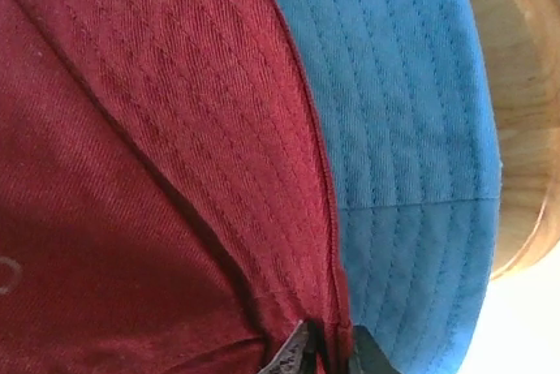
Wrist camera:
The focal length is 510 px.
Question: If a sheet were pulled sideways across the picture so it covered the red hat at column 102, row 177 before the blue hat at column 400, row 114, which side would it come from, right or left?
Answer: left

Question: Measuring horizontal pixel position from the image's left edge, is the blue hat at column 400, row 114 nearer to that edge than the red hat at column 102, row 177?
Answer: no

